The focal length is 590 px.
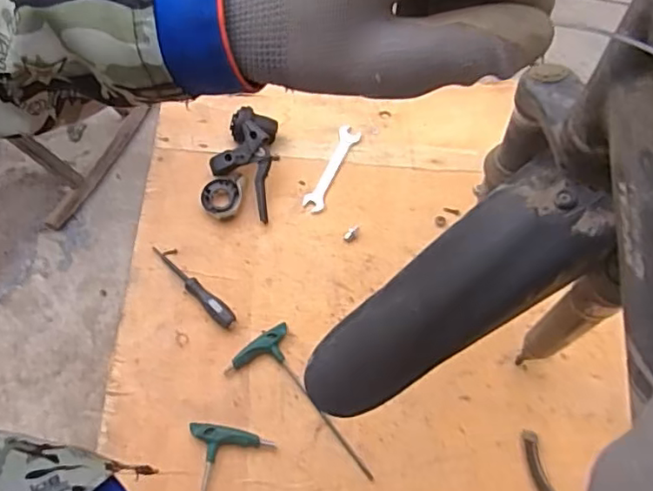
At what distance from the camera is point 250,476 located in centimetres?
66.3

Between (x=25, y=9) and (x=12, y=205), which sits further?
(x=12, y=205)

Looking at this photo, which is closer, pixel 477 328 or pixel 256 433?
pixel 477 328

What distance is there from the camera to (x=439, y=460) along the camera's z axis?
68.0 cm

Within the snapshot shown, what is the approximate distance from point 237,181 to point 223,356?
230mm

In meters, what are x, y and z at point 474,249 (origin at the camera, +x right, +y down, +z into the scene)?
(0.101, 0.001, 0.434)

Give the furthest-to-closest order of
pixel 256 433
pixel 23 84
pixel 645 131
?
pixel 256 433 > pixel 645 131 > pixel 23 84

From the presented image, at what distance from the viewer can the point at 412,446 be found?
0.69 meters

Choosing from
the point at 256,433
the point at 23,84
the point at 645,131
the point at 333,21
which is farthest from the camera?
the point at 256,433

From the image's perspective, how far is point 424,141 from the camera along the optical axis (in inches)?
34.37

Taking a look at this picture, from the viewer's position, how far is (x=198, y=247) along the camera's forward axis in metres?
0.76

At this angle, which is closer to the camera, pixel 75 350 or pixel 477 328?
pixel 477 328

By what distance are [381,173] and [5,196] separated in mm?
534

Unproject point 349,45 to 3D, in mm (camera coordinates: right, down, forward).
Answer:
(8, -70, 203)

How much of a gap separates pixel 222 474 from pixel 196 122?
18.60 inches

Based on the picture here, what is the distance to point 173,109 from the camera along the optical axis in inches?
33.83

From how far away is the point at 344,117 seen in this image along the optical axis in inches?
34.93

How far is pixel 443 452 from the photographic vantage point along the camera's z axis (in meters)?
0.69

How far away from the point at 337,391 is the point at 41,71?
1.059ft

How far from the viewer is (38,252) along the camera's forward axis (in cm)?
75.8

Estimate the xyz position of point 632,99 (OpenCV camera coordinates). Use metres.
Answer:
(0.132, -0.065, 0.271)

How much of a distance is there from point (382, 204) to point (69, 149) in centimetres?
46.4

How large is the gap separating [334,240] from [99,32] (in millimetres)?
584
